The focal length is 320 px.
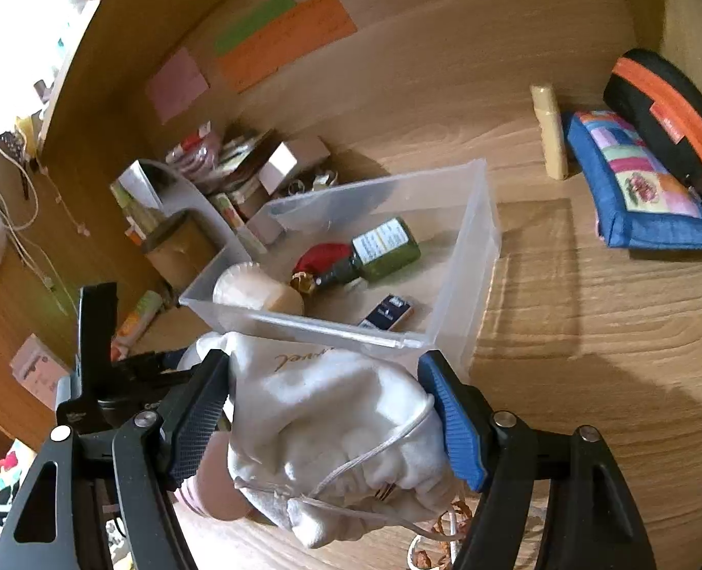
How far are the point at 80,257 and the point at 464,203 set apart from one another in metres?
0.561

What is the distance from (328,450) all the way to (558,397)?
0.143 metres

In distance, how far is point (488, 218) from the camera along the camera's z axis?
21.5 cm

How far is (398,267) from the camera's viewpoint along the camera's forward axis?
0.886ft

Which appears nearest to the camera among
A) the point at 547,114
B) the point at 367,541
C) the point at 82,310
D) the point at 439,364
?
the point at 439,364

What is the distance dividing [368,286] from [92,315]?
23.2cm

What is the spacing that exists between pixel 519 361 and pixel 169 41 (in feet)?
1.747

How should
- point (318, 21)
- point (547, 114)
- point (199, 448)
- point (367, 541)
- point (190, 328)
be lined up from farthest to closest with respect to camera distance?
point (190, 328), point (318, 21), point (547, 114), point (367, 541), point (199, 448)

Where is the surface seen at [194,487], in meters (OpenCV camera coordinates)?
(-0.085, 0.116, 0.136)

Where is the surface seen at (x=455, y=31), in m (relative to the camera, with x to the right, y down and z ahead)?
(0.117, -0.260, 0.238)

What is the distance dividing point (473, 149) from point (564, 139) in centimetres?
11.7

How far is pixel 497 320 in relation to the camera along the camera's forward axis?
0.207 meters

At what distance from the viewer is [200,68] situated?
0.350 meters

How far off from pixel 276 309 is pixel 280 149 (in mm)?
211

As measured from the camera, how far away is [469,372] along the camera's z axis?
0.186 m

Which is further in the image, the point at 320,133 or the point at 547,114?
the point at 320,133

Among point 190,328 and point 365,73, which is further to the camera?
point 190,328

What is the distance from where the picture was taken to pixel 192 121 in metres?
0.430

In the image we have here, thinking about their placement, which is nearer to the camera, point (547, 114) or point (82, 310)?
point (82, 310)

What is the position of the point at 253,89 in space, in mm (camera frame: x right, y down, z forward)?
(-130, -271, 363)

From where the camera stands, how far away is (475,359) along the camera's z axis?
0.638 ft

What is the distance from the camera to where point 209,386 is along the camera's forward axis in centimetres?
8.6

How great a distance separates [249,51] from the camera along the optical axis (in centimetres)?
31.8
